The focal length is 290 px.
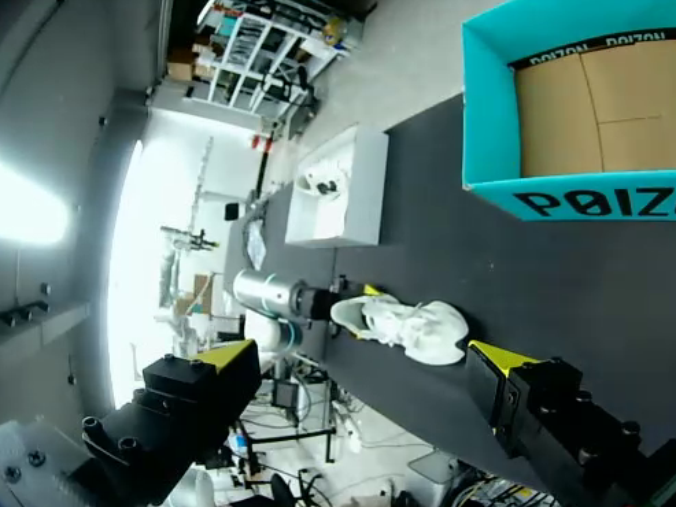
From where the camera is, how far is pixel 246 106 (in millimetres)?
4654

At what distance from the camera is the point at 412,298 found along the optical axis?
563mm

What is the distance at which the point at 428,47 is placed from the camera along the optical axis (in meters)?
1.714

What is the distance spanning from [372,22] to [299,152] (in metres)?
1.946

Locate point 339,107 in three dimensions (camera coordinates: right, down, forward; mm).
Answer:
(-11, -1579, 2875)

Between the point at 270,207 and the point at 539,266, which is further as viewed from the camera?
the point at 270,207

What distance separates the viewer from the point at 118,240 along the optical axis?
3810 mm

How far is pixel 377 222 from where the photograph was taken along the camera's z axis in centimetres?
68.5

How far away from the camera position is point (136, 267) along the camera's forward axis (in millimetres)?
3970

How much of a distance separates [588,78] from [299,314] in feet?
2.409

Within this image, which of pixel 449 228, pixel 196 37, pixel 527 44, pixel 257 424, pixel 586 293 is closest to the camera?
pixel 586 293

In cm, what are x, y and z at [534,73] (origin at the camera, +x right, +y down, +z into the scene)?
(32.4, -30.5, 33.5)

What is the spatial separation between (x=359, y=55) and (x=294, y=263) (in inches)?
107.04

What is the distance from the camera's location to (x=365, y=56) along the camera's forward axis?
2554 millimetres

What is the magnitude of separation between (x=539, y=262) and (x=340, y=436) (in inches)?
89.38

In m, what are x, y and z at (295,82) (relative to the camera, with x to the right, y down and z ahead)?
(-0.675, -2.485, 3.713)

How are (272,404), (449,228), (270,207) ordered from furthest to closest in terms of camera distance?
(272,404), (270,207), (449,228)

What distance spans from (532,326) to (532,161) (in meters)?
0.248

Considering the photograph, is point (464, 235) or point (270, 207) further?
point (270, 207)

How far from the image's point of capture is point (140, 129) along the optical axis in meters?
3.860

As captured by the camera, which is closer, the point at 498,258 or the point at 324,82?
the point at 498,258

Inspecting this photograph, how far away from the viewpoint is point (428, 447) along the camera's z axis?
129.9cm

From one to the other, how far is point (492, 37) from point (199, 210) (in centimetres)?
449.3
